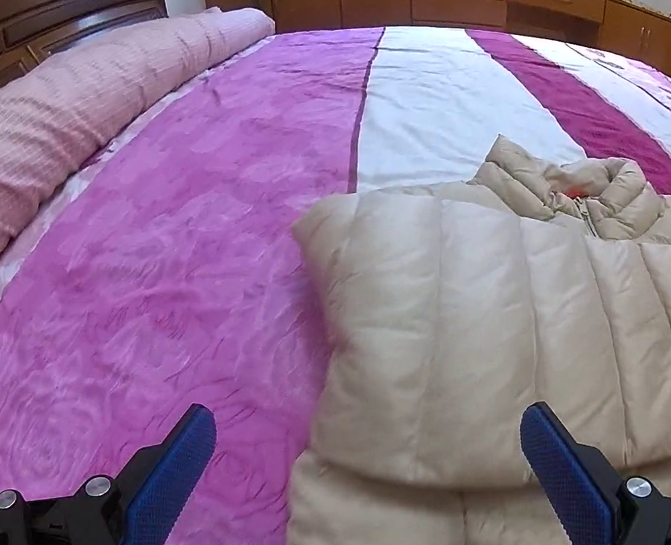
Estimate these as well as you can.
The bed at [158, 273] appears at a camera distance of 30 cm.
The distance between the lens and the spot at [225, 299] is 27 cm.
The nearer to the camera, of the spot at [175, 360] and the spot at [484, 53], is the spot at [175, 360].
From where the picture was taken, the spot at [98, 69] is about 53 cm away.
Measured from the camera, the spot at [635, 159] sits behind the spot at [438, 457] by 23 cm.
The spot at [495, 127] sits 43 cm from the camera.
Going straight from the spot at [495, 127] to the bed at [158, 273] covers 42 cm.
